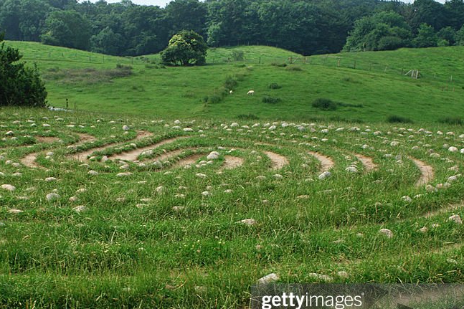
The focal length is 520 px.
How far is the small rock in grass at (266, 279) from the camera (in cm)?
581.2
